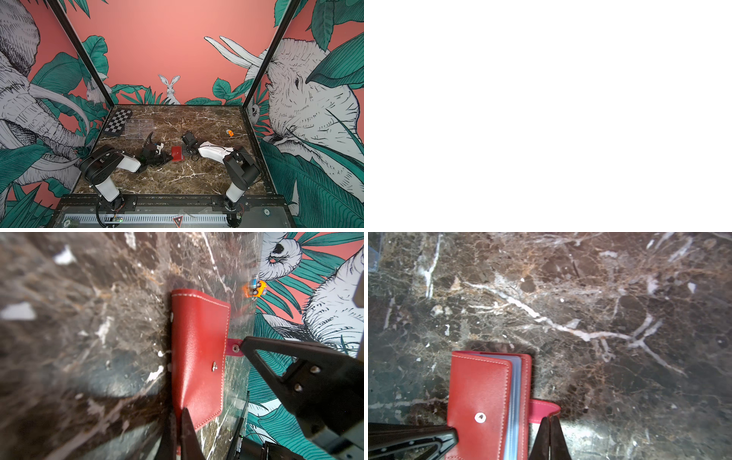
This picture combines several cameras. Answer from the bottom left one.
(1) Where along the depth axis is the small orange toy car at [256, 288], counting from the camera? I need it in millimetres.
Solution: 409 mm
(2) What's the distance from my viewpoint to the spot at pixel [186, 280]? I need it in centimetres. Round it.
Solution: 10 cm
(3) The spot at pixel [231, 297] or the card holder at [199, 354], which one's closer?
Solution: The card holder at [199, 354]
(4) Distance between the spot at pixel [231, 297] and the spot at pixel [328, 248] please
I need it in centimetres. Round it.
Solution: 59 cm
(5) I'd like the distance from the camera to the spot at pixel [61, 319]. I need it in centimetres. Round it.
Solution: 4 cm
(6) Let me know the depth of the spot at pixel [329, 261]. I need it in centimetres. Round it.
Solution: 47 cm
